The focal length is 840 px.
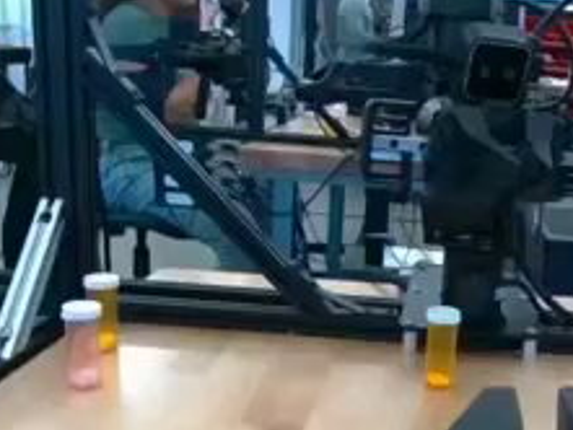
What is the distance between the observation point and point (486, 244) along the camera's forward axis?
73.4cm

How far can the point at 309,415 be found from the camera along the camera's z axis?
602 millimetres

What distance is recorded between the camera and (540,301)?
2.573 ft

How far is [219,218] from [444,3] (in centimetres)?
27.8

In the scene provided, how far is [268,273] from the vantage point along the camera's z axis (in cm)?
77.3

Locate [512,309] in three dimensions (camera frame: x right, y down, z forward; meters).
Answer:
(0.209, 0.087, 0.749)

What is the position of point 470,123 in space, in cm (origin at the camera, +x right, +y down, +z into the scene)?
(12.9, -6.5, 57.7)

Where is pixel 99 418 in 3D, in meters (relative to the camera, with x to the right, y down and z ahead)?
(-0.125, 0.142, 0.603)

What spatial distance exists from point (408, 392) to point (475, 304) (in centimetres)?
13.4

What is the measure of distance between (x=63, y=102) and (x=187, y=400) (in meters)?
0.296

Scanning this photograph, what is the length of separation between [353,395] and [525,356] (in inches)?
7.09

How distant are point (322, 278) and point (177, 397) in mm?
385

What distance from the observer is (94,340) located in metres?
0.653

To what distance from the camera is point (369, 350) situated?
0.739 metres

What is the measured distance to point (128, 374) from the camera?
68.5 centimetres

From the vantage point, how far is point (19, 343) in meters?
0.727

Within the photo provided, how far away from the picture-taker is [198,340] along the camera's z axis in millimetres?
761

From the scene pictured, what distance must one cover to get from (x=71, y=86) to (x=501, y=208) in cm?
38.4
